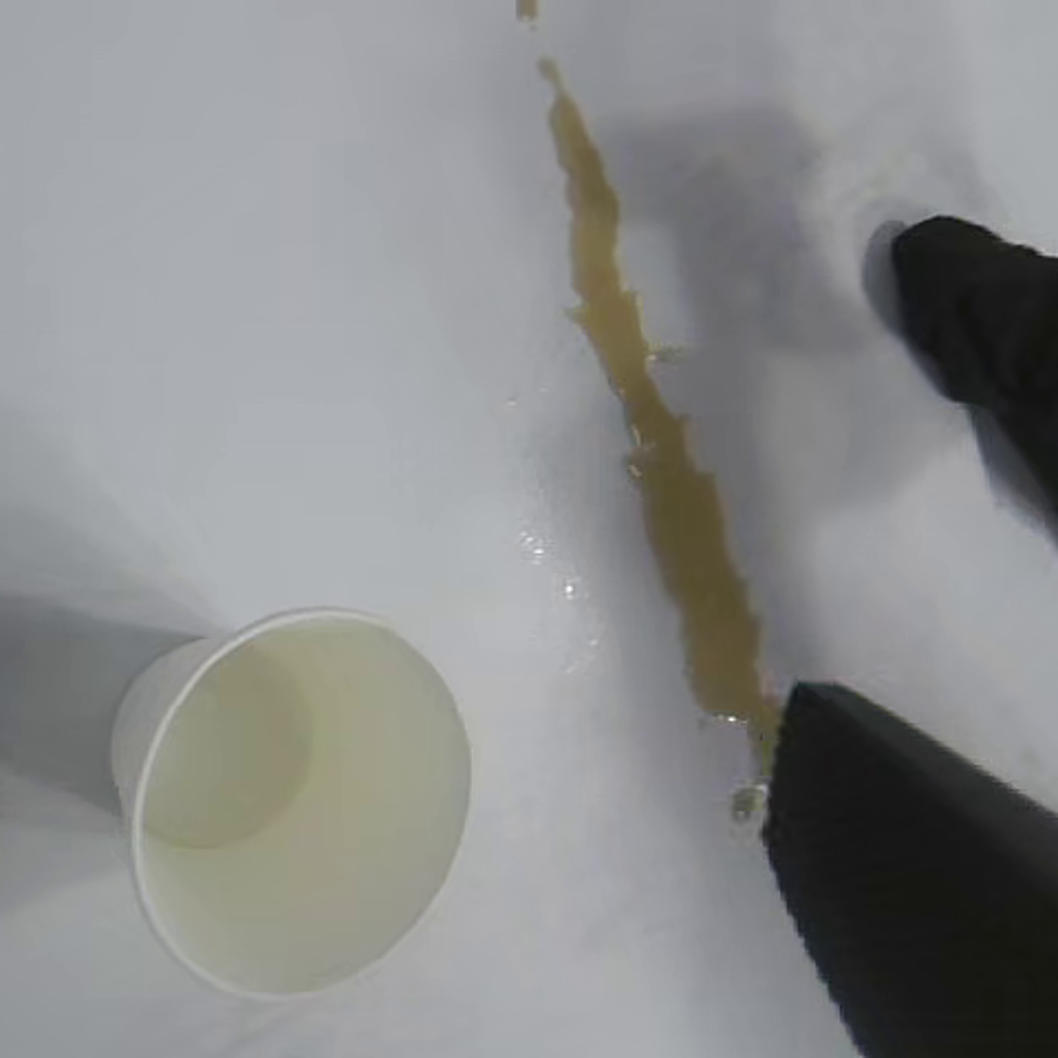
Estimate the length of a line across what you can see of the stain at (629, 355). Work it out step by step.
True size ≈ 21.6 cm
Edges: (551, 108), (763, 774)
Apparent size = sqrt((763 - 551)^2 + (774 - 108)^2) = 699 px
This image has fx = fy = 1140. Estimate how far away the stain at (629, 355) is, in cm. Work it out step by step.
Depth = focal length * true size / apparent size = 1140 * 21.6 / 699 = 35.2 cm
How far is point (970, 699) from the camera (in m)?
0.401
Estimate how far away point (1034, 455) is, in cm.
40.2
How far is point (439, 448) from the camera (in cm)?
31.9
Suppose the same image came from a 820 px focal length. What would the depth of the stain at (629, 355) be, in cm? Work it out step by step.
Depth = focal length * true size / apparent size = 820 * 21.6 / 699 = 25.3 cm
